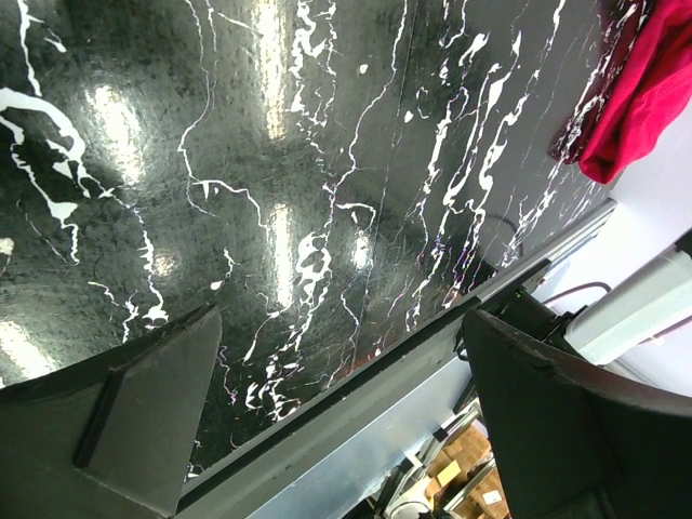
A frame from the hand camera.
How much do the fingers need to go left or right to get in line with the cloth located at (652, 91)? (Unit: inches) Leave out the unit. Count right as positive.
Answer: 11.3
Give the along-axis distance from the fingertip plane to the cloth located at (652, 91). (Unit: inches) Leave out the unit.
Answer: 11.7
